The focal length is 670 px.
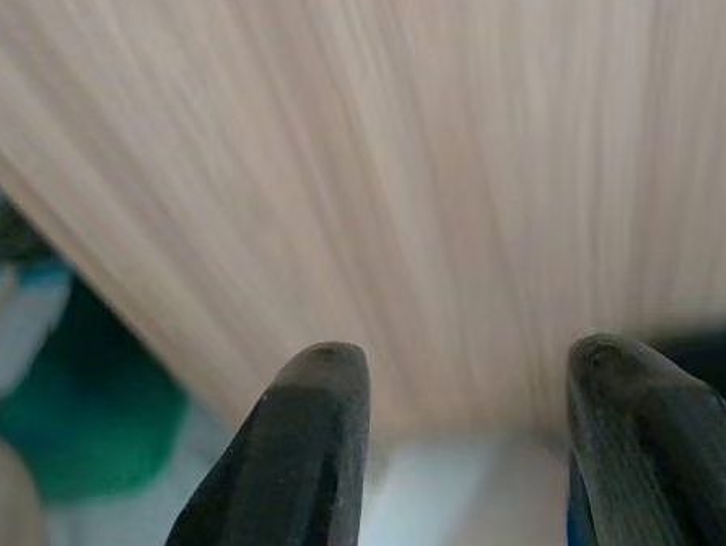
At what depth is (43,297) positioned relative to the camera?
886 millimetres

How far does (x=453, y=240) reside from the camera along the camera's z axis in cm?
54.7

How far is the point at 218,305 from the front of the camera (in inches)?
24.89

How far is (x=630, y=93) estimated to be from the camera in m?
0.427

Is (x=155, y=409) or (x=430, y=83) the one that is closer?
(x=430, y=83)

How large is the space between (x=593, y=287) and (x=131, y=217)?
1.312ft

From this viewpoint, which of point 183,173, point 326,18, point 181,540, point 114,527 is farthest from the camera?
point 114,527

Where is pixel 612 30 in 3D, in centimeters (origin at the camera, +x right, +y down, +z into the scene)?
(14.9, -14.5, 39.2)

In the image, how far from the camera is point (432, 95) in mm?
434

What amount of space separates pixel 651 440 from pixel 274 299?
568 mm

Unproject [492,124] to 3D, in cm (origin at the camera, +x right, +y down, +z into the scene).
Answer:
(8.8, -10.1, 45.0)

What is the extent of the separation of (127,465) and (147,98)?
627 millimetres

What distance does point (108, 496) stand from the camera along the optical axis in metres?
0.930

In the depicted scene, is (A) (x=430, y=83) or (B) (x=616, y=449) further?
(A) (x=430, y=83)

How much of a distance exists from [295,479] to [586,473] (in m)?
0.047

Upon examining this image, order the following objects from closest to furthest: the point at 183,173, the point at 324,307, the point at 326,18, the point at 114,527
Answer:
1. the point at 326,18
2. the point at 183,173
3. the point at 324,307
4. the point at 114,527

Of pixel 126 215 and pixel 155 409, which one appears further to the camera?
pixel 155 409

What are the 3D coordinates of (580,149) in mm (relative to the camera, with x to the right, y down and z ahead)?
(155, -88, 464)

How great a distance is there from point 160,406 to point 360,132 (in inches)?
25.20

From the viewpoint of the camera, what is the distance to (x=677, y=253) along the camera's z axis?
0.549 meters

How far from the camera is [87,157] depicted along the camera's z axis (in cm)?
48.7

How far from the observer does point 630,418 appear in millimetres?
70

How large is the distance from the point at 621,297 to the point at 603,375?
56.2 cm
